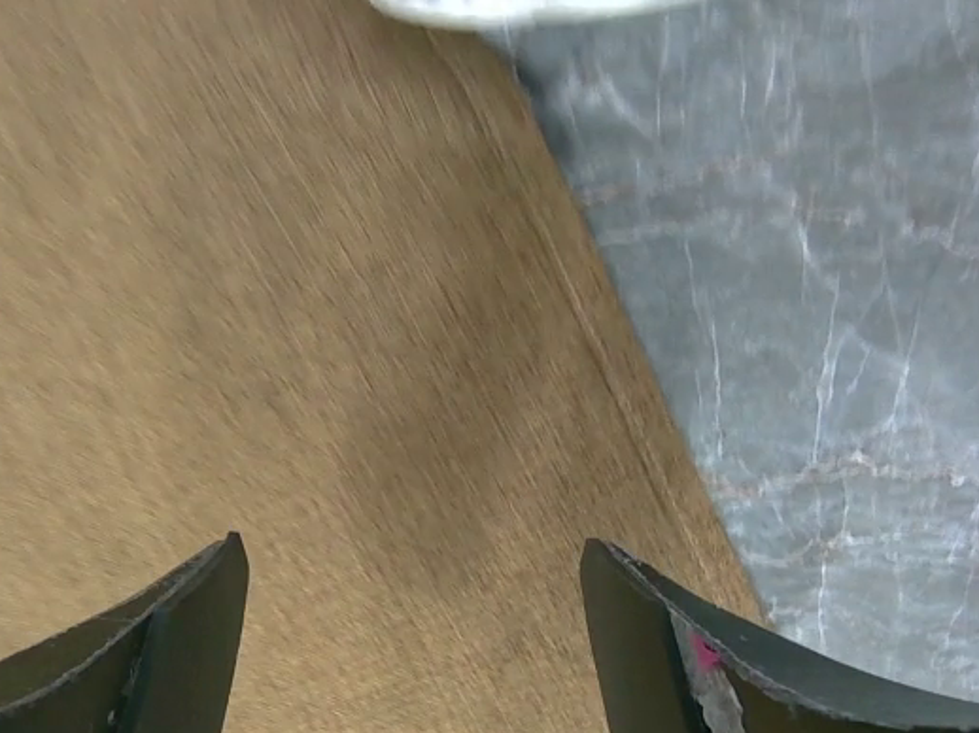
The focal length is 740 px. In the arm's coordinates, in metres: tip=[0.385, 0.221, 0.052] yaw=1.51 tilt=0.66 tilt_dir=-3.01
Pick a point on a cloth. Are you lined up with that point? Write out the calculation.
Cloth: pixel (184, 272)
Where the gripper would land if lowered vertically: (435, 504)
Offset right in the picture ~ -0.062 m
Offset up in the picture ~ 0.057 m
Picture right, in the arm's axes = (cos(yaw), sin(yaw)) = (cos(1.51), sin(1.51)) = (0.061, 0.998)
Picture up, in the arm's axes = (-sin(yaw), cos(yaw)) = (-0.998, 0.061)
Move = offset right * picture right + offset up * picture up = -0.062 * (0.061, 0.998) + 0.057 * (-0.998, 0.061) = (-0.061, -0.058) m
Goal = tip + move = (0.385, 0.221) + (-0.061, -0.058) = (0.324, 0.163) m
Distance to move = sqrt((-0.061)**2 + (-0.058)**2) = 0.084 m
Lined up (within 0.02 m)? 0.084 >= 0.02, so no
